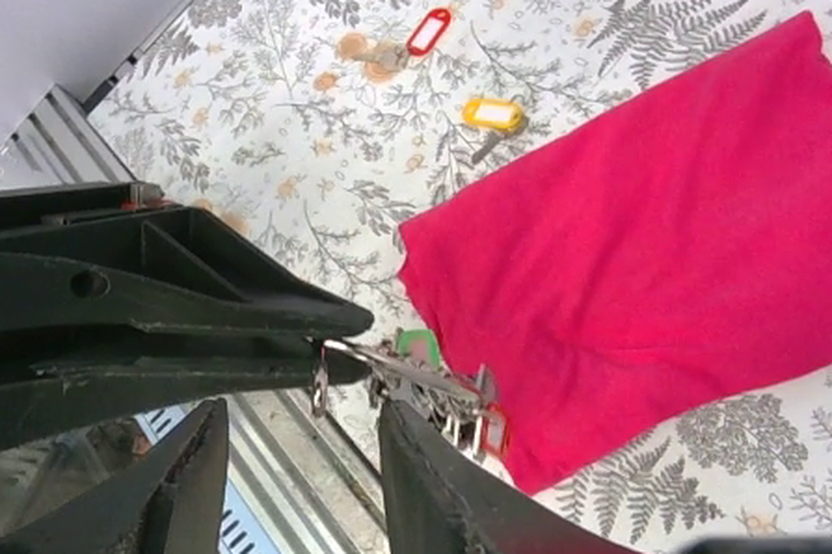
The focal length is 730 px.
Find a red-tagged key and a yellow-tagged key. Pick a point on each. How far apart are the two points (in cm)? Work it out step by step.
Red-tagged key: pixel (432, 26), depth ~ 61.6 cm
Yellow-tagged key: pixel (494, 114), depth ~ 56.3 cm
Difference in the image plane ~ 9.7 cm
Depth difference = 61.6 - 56.3 = 5.3 cm
Total distance = sqrt(difference in the image plane**2 + depth difference**2) = sqrt(9.7**2 + 5.3**2) = 11.1 cm
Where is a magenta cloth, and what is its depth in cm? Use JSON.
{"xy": [687, 253], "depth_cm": 45.8}
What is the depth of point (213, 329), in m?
0.202
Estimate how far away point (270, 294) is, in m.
0.221
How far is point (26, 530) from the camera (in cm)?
8.3
